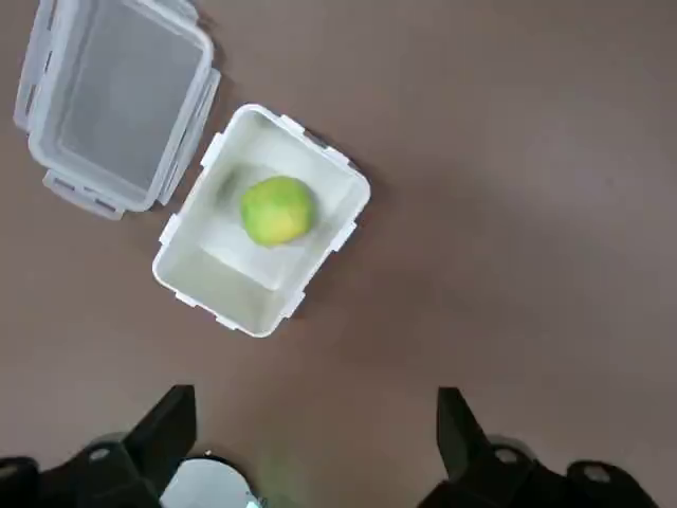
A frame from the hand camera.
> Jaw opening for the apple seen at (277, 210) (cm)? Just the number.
8.4
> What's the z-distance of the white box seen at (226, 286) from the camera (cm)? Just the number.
50.7
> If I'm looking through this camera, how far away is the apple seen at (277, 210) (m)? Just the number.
0.452
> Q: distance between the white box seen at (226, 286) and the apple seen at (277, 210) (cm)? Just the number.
12.6
